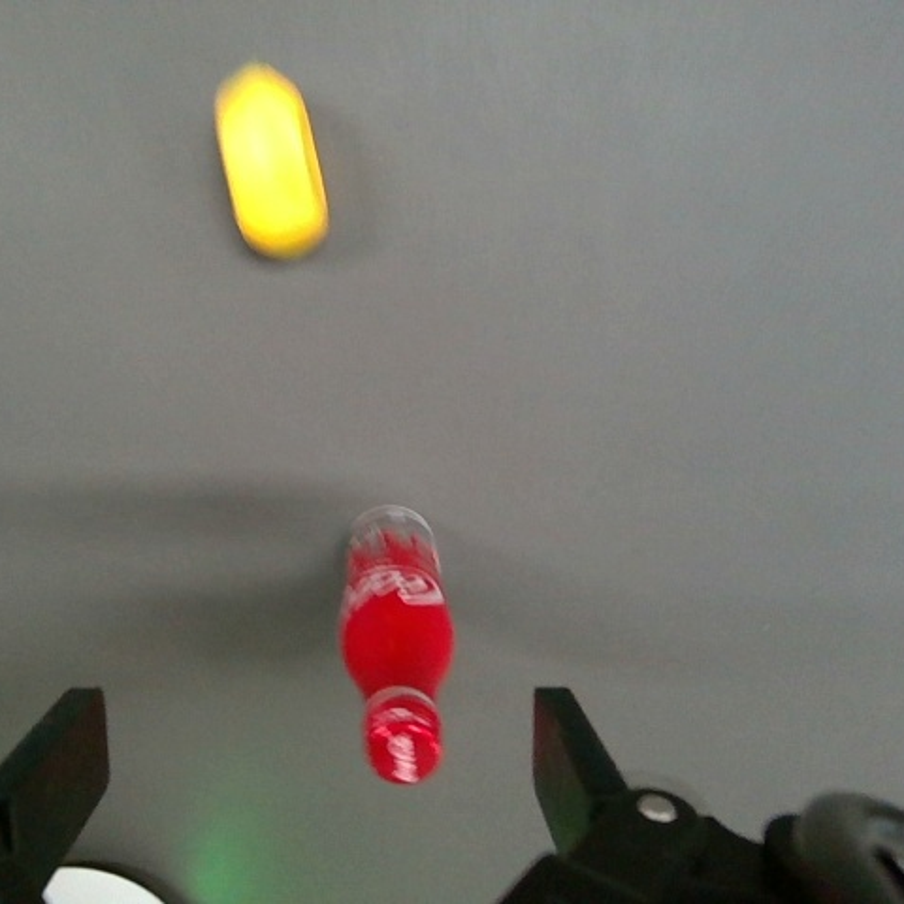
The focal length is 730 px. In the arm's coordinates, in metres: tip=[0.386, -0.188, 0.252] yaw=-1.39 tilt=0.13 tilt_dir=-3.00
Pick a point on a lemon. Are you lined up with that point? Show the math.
Lemon: at (270, 159)
Spot straight below the gripper: (343, 432)
Gap right in the image: about -0.026 m
Gap up in the image: about 0.136 m
Image right, in the arm's axes = (cos(yaw), sin(yaw)) = (cos(-1.39), sin(-1.39)) = (0.180, -0.984)
Image up, in the arm's axes = (-sin(yaw), cos(yaw)) = (0.984, 0.180)
Move = gap right * image right + gap up * image up = -0.026 * (0.180, -0.984) + 0.136 * (0.984, 0.180) = (0.129, 0.050) m
Goal = tip + move = (0.386, -0.188) + (0.129, 0.050) = (0.515, -0.138) m
Distance to move = sqrt(0.129^2 + 0.050^2) = 0.138 m
Lined up (within 0.02 m)? 0.138 >= 0.02, so no
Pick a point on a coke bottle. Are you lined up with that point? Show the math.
Coke bottle: at (396, 631)
Spot straight below the gripper: (343, 432)
Gap right in the image: about 0.023 m
Gap up in the image: about -0.046 m
Image right, in the arm's axes = (cos(yaw), sin(yaw)) = (cos(-1.39), sin(-1.39)) = (0.180, -0.984)
Image up, in the arm's axes = (-sin(yaw), cos(yaw)) = (0.984, 0.180)
Move = gap right * image right + gap up * image up = 0.023 * (0.180, -0.984) + (-0.046) * (0.984, 0.180) = (-0.041, -0.031) m
Goal = tip + move = (0.386, -0.188) + (-0.041, -0.031) = (0.345, -0.219) m
Distance to move = sqrt((-0.041)^2 + (-0.031)^2) = 0.051 m
Lined up (within 0.02 m)? 0.051 >= 0.02, so no
